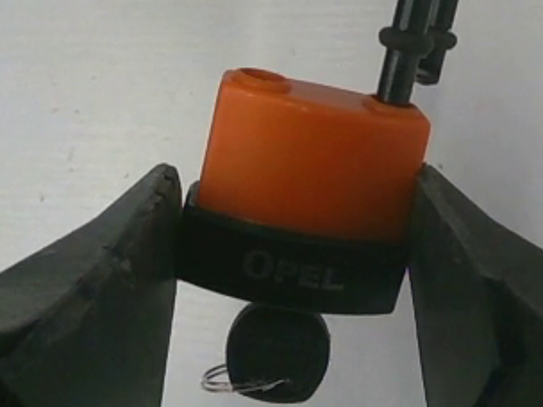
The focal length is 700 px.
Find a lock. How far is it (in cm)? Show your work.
Location: (297, 211)
Endpoints: (227, 73), (426, 116)
Apparent size = √((426 − 227)² + (116 − 73)²) = 204 px
True size ≈ 3.9 cm
Distance = focal length × true size / apparent size = 700 × 3.9 / 204 = 13.4 cm
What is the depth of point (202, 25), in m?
0.288
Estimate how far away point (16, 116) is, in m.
0.290
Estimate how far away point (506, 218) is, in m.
0.263
